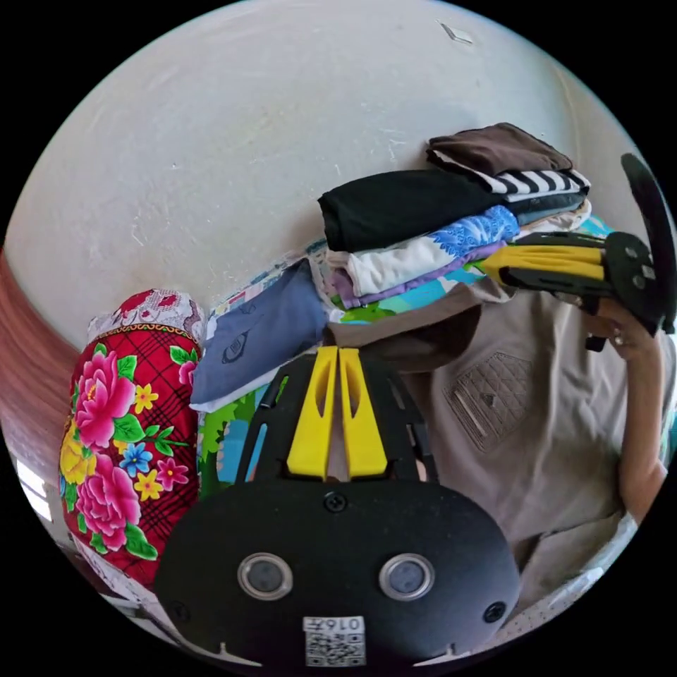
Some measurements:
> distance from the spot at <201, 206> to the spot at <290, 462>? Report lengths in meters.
0.81
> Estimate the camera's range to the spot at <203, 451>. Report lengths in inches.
16
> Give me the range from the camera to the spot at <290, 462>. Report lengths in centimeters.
6
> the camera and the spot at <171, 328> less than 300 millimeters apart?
no
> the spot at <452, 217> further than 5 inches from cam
yes
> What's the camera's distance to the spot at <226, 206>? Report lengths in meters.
0.51
